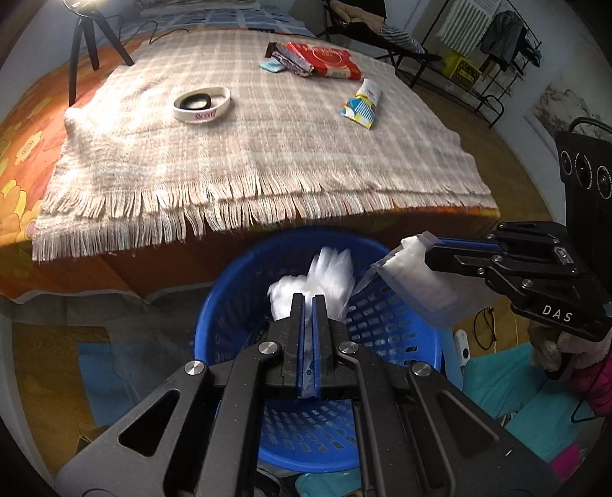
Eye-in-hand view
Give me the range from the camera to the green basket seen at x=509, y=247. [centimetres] No green basket in this image
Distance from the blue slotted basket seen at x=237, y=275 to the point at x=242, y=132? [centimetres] 13.3
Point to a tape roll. x=201, y=104
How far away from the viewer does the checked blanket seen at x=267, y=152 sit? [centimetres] 19.8
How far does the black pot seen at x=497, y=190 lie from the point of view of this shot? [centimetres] No black pot in this image
